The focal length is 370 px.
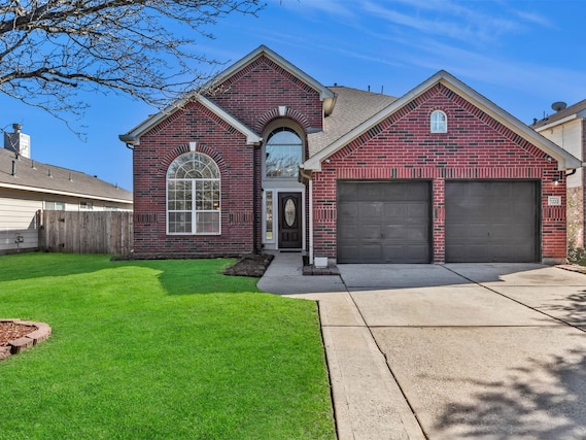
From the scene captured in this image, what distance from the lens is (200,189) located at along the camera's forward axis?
13506 millimetres

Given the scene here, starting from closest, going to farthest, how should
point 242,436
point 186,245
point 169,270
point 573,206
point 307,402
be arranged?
1. point 242,436
2. point 307,402
3. point 169,270
4. point 186,245
5. point 573,206

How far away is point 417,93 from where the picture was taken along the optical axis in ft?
35.2

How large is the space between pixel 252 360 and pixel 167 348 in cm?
102

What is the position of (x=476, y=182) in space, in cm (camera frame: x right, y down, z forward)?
(544, -110, 1111)

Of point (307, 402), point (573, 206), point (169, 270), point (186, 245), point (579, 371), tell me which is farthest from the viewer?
point (573, 206)

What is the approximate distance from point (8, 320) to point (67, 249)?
12828mm

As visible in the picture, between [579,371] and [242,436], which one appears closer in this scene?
[242,436]

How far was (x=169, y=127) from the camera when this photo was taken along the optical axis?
13456mm

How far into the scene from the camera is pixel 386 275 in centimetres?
920

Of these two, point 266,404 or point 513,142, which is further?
point 513,142

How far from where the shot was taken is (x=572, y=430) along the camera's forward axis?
276cm

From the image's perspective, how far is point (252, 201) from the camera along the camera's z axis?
13.5 metres

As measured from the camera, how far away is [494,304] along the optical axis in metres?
6.36

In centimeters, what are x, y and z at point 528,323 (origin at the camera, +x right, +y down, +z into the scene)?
(332, 145, 528)

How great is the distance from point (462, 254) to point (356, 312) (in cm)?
671

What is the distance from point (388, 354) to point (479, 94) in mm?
9209

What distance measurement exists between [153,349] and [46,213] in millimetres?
16234

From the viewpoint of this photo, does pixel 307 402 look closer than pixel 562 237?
Yes

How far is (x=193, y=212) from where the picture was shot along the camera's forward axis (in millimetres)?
13504

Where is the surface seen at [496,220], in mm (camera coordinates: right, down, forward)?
(6078, -2, 11162)

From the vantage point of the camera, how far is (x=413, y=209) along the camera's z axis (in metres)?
11.1

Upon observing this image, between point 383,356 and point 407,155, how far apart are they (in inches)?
311
